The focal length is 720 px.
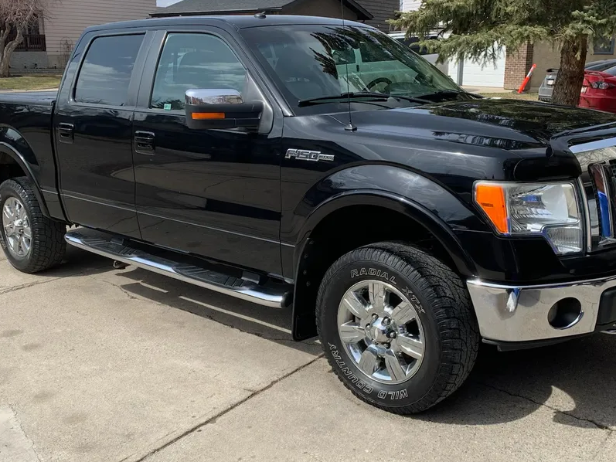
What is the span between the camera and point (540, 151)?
3.08 metres

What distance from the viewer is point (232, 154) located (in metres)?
4.03

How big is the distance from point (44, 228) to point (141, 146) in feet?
5.55

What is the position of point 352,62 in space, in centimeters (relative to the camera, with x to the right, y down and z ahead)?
(27, -102, 435)

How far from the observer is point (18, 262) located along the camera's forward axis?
6.03 m

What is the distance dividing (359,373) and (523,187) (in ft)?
4.14

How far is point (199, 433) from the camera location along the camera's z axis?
345cm

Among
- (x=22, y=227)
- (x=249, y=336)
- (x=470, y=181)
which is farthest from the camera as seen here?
(x=22, y=227)

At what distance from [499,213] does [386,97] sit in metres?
1.35

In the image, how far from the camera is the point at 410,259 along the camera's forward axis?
3.33m

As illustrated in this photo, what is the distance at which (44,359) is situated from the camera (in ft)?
14.2

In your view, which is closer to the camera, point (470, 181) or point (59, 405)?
point (470, 181)

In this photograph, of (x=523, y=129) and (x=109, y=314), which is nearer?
(x=523, y=129)

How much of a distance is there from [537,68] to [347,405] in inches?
897

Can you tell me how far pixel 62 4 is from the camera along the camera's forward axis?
128 feet

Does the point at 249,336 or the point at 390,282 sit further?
the point at 249,336

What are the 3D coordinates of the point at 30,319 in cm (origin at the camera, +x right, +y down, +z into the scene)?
(-190, 61, 500)

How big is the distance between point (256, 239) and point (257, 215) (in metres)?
0.15

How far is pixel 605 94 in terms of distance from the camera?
1403cm

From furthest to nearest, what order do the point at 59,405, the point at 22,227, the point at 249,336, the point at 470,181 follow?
1. the point at 22,227
2. the point at 249,336
3. the point at 59,405
4. the point at 470,181

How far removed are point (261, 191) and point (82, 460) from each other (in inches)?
63.0

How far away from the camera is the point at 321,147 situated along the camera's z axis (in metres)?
3.63

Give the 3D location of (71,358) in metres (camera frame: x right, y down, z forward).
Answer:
(-1.41, 0.76, 4.34)
